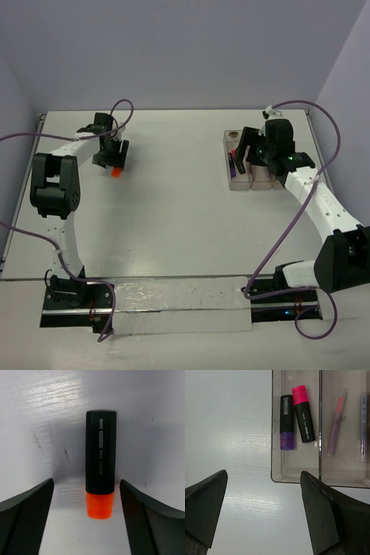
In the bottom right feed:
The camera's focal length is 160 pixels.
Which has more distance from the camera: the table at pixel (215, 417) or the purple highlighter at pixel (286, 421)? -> The table.
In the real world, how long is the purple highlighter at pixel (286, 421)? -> Roughly 0.106 meters.
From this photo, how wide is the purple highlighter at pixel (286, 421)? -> Roughly 0.026 meters.
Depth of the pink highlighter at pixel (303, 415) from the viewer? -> Roughly 0.302 meters.
